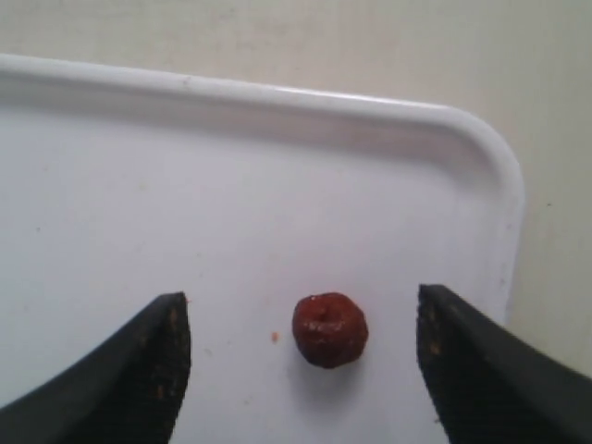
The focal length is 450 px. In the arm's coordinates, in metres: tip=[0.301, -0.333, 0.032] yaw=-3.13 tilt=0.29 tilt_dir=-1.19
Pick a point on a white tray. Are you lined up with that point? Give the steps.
White tray: pixel (252, 198)
Where the gripper would land: (312, 278)
Error right in the image ≈ -0.023 m
Error up in the image ≈ 0.028 m
Image right, in the arm's axes = (cos(yaw), sin(yaw)) = (cos(-3.13), sin(-3.13)) = (-1.000, -0.012)
Image up, in the arm's axes = (-sin(yaw), cos(yaw)) = (0.012, -1.000)
Move = error right × image right + error up × image up = -0.023 × (-1.000, -0.012) + 0.028 × (0.012, -1.000) = (0.023, -0.028) m
Target = tip + move = (0.301, -0.333) + (0.023, -0.028) = (0.324, -0.361) m
Length of the move = √(0.023² + (-0.028)²) = 0.036 m
Lined up (within 0.02 m)? 0.036 ≥ 0.02, so no
